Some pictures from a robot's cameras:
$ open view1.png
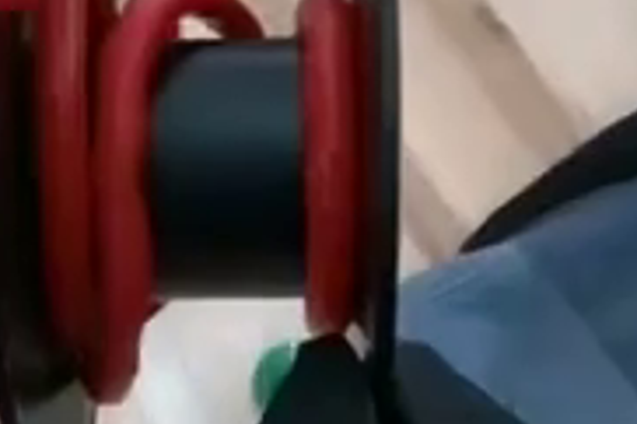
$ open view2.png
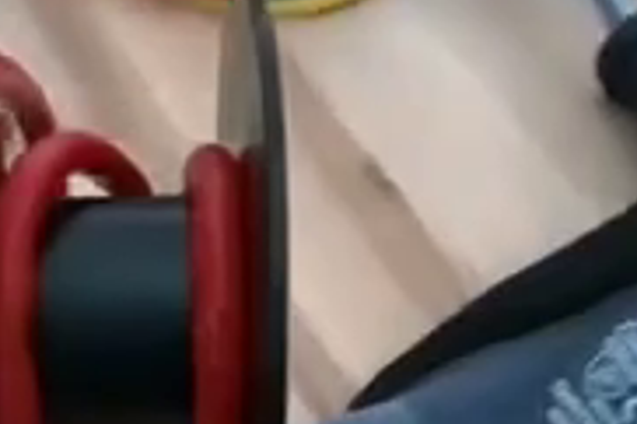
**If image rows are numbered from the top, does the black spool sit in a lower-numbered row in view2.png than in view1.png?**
no

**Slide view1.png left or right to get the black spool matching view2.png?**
left

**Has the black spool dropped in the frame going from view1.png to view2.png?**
yes

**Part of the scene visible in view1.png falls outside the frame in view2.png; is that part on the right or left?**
left

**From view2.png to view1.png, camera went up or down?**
down

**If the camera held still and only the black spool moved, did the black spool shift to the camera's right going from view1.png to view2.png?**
no

